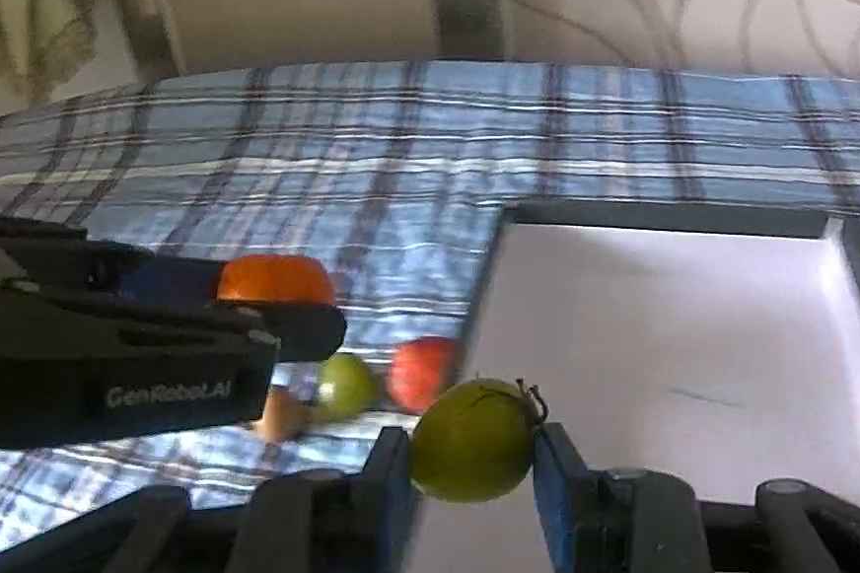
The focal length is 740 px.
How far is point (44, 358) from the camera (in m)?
0.115
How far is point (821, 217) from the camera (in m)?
0.333
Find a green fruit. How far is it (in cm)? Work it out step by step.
Pixel: (473, 434)
Edges: (466, 502), (477, 380)
Apparent span = √((477 − 466)² + (502 − 380)²) = 122 px
Physical span ≈ 2.4 cm
Distance = focal length × physical span / apparent span = 740 × 2.4 / 122 = 14.6 cm
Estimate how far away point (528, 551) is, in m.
0.245
